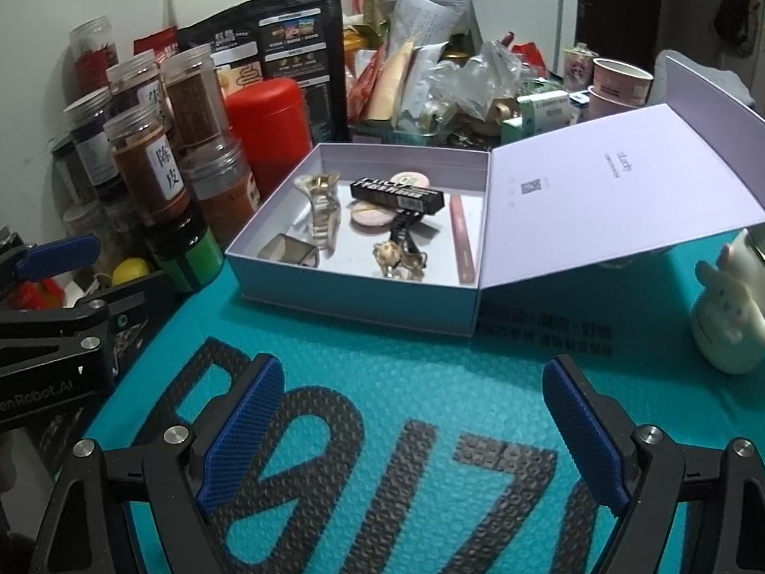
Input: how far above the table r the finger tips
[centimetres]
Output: 13.6
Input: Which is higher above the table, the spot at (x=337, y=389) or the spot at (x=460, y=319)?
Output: spot at (x=460, y=319)
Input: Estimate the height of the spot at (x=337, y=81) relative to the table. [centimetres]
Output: 12.2
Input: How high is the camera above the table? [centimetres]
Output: 24.9
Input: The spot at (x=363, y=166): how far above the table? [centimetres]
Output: 2.8
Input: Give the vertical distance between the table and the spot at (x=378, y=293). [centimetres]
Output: 4.1
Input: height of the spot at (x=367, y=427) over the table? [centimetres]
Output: 0.0
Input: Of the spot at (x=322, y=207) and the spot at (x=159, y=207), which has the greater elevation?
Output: spot at (x=159, y=207)
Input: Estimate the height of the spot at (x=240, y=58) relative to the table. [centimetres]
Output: 18.5
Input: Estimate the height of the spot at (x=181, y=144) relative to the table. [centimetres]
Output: 12.9
